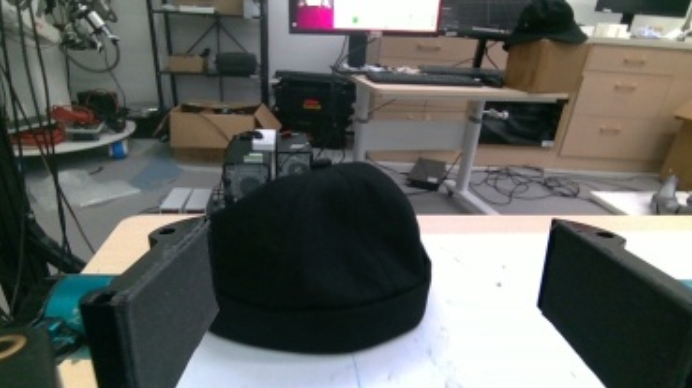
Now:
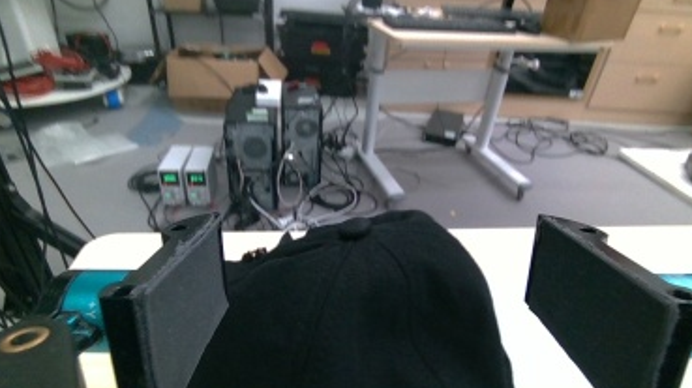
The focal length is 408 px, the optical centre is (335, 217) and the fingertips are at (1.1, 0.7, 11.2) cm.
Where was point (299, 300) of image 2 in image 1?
[277, 204]
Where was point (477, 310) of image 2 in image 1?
[401, 213]
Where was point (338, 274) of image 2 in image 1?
[307, 183]
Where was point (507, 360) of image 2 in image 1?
[423, 251]
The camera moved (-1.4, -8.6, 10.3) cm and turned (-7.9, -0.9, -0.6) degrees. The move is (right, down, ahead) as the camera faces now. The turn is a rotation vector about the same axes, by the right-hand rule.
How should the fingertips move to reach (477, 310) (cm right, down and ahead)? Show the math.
In image 1: (401, 213)
Lens distortion: small
Corrected for the turn = (401, 213) rotated by (7.9, 0.9, 0.6) degrees = (409, 157)
Parallax in y = 157 - 310 = -153 px
Pixels from centre = 157 - 217 = -60 px
Depth = (focal length * move down - pixels from centre * move ahead) / parallax = (408 * (-8.6) - (-60) * 10.3) / (-153) = (-3508.8 - (-618)) / (-153) = -2890.8 / (-153) = 18.9 cm
Right of the camera = (x - centre x) * depth / focal length = (477 - 335) * 18.9 / 408 = 6.6 cm
Down from the camera = (y - centre y) * depth / focal length = (310 - 217) * 18.9 / 408 = 4.3 cm
From the fingertips = (right, down, depth) - fingertips = (6.6, 4.3, 18.9) - (1.1, 0.7, 11.2) = (5.5, 3.6, 7.7) cm
Would the fingertips close on that exact spot? no
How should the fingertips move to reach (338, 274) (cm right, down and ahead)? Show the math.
In image 1: (307, 183)
Lens distortion: small
Corrected for the turn = (307, 183) rotated by (7.9, 0.9, 0.6) degrees = (314, 125)
Parallax in y = 125 - 274 = -149 px
Pixels from centre = 125 - 217 = -92 px
Depth = (focal length * move down - pixels from centre * move ahead) / parallax = (408 * (-8.6) - (-92) * 10.3) / (-149) = (-3508.8 - (-947.6)) / (-149) = -2561.2 / (-149) = 17.2 cm
Right of the camera = (x - centre x) * depth / focal length = (338 - 335) * 17.2 / 408 = 0.1 cm
Down from the camera = (y - centre y) * depth / focal length = (274 - 217) * 17.2 / 408 = 2.4 cm
From the fingertips = (right, down, depth) - fingertips = (0.1, 2.4, 17.2) - (1.1, 0.7, 11.2) = (-1.0, 1.7, 6.0) cm
Would the fingertips close on that exact spot? no
